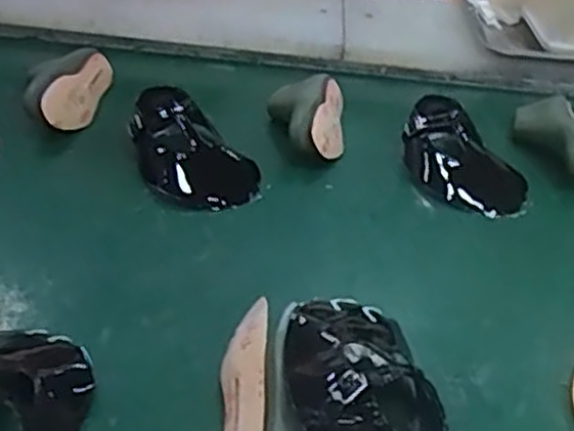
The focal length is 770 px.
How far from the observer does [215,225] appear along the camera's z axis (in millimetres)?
847

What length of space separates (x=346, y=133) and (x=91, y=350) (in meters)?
0.48

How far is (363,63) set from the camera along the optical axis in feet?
3.86

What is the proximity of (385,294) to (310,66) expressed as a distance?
1.687ft

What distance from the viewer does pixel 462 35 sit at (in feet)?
3.95

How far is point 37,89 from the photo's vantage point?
0.96m

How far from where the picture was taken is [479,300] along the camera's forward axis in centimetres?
77.1

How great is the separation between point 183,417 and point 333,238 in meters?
0.28

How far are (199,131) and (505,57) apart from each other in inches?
19.90

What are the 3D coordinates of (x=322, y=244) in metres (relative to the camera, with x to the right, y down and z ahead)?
(0.038, 0.031, 0.821)

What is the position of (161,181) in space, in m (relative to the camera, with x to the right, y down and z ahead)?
(-0.143, -0.039, 0.882)

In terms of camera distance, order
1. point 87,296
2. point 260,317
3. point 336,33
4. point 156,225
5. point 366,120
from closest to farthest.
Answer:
point 260,317 < point 87,296 < point 156,225 < point 366,120 < point 336,33

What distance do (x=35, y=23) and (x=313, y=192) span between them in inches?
24.16

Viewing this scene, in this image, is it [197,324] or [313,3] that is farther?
[313,3]

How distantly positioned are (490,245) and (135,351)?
1.339 ft

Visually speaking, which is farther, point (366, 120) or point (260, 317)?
point (366, 120)

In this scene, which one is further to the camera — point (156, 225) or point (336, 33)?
point (336, 33)

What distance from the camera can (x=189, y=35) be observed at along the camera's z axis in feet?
4.30

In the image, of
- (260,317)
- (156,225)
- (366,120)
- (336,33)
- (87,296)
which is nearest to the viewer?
(260,317)

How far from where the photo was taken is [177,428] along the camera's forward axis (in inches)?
24.01

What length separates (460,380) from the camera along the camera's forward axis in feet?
2.22

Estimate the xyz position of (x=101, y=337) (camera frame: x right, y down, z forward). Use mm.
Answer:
(-167, 110, 701)

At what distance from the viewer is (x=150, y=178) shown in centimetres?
88.2
